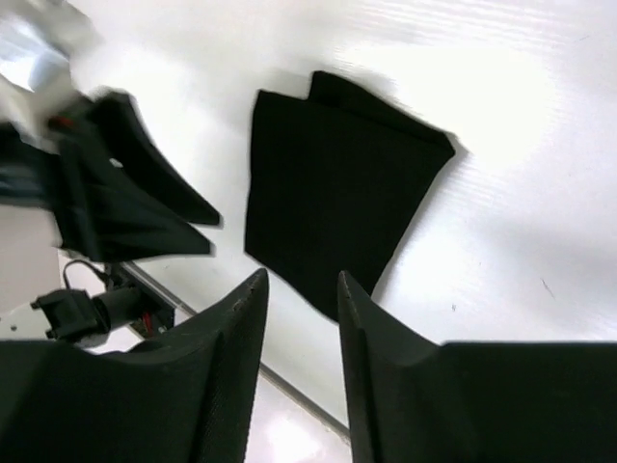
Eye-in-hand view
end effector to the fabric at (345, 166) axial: 17.3 centimetres
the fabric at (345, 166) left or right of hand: right
